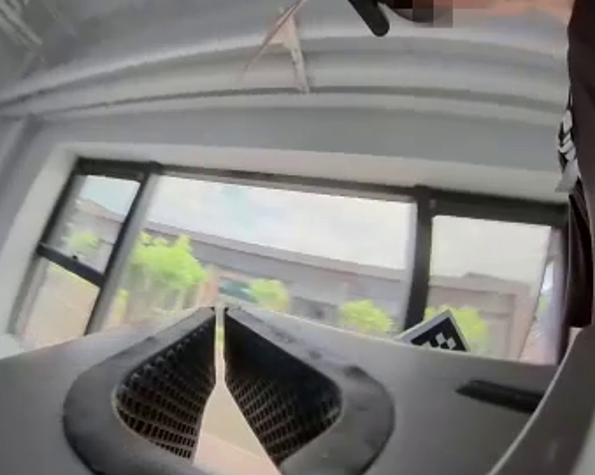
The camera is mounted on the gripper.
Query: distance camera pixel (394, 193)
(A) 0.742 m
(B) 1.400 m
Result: (B)
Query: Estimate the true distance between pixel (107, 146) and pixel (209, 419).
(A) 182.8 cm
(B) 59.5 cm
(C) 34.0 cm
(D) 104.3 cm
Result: (A)
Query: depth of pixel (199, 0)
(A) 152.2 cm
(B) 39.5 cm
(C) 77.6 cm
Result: (A)
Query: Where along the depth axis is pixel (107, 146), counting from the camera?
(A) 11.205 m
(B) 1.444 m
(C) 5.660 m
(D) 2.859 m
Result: (B)
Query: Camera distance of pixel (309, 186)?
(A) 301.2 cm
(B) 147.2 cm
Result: (B)
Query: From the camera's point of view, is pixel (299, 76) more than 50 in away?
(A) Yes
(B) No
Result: (B)
